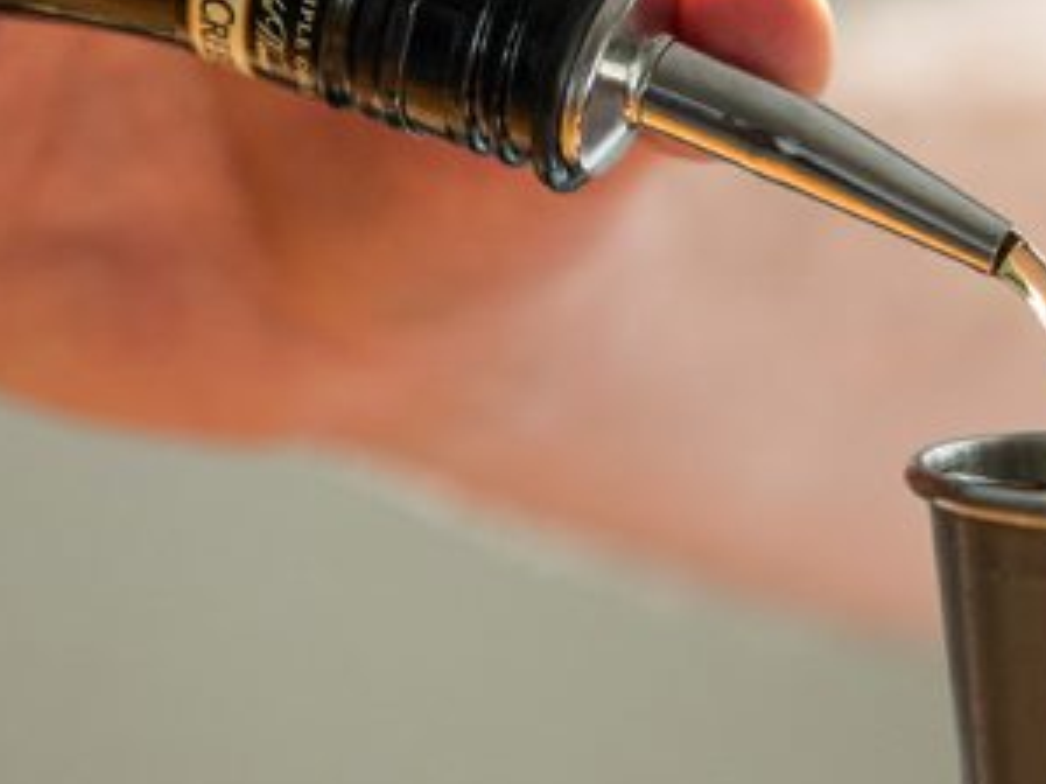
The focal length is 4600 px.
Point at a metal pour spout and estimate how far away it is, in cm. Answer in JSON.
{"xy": [806, 152], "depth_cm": 43.9}
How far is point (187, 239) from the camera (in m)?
0.63
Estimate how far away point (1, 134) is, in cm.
60.1
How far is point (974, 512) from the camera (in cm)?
42.0
